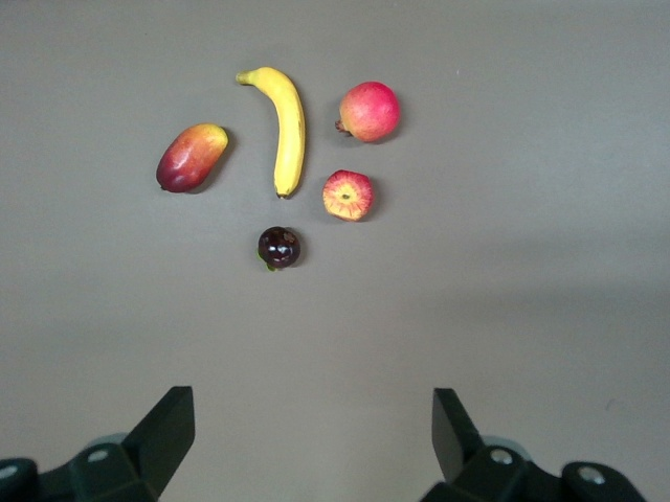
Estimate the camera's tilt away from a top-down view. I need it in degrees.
About 9 deg
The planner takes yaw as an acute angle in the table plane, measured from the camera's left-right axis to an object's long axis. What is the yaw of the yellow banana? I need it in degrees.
About 70 deg
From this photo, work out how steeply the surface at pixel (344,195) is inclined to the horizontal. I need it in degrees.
About 5 deg
